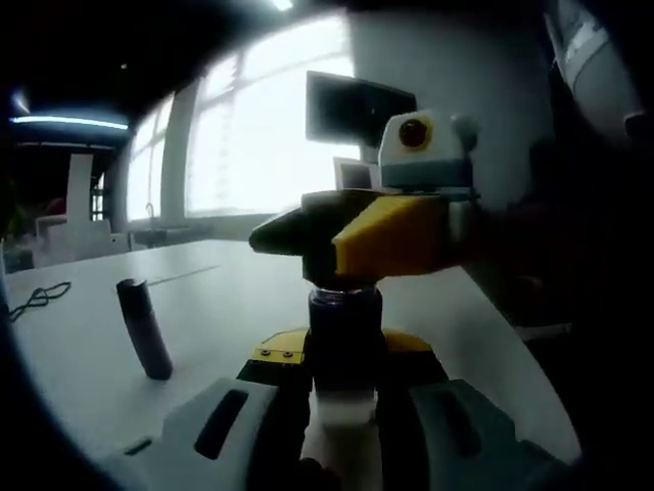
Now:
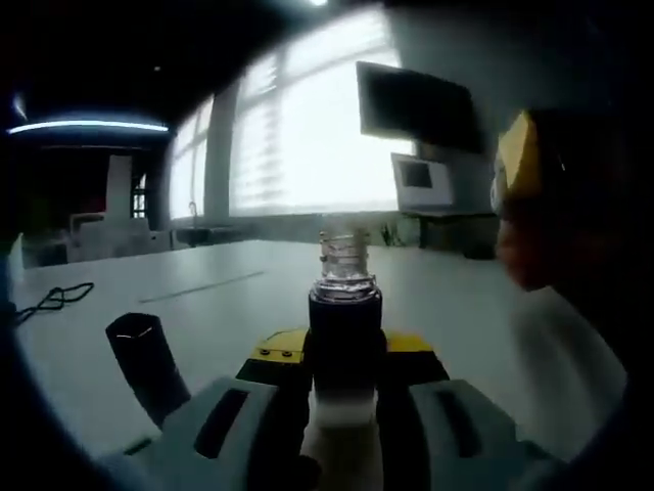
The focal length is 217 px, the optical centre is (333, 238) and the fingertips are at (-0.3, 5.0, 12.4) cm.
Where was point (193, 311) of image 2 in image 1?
[162, 310]
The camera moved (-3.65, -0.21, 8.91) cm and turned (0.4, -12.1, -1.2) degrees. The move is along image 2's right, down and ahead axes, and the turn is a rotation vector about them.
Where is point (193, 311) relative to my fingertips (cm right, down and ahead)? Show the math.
In image 1: (162, 310)
Lens distortion: too large to triangulate
Depth ≈ 24.5 cm
Right of the camera ≈ -19.6 cm
Down from the camera ≈ 10.3 cm
From the fingertips = (right, down, depth) − fingertips = (-19.6, 10.3, 24.5) − (-0.3, 5.0, 12.4) = (-19.3, 5.3, 12.1) cm
Between the fingers? no
